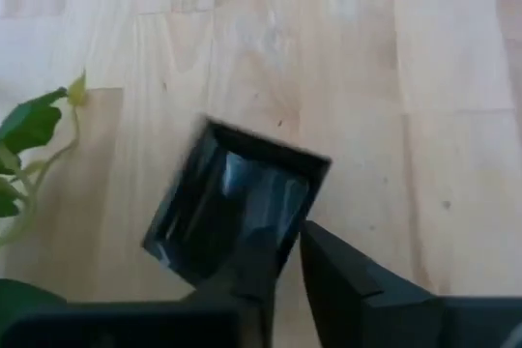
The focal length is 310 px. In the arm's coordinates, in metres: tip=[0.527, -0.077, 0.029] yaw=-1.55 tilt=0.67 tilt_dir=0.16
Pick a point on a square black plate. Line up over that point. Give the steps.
Square black plate: pixel (232, 209)
Where the gripper would land: (283, 231)
Offset right in the picture ~ -0.023 m
Offset up in the picture ~ 0.013 m
Picture right, in the arm's axes = (cos(yaw), sin(yaw)) = (cos(-1.55), sin(-1.55)) = (0.021, -1.000)
Picture up, in the arm's axes = (-sin(yaw), cos(yaw)) = (1.000, 0.021)
Move = offset right * picture right + offset up * picture up = -0.023 * (0.021, -1.000) + 0.013 * (1.000, 0.021) = (0.013, 0.023) m
New position = tip + move = (0.527, -0.077) + (0.013, 0.023) = (0.540, -0.054) m
Length of the move = sqrt(0.013**2 + 0.023**2) = 0.026 m
Lined up already (within 0.02 m)? 0.026 >= 0.02, so no
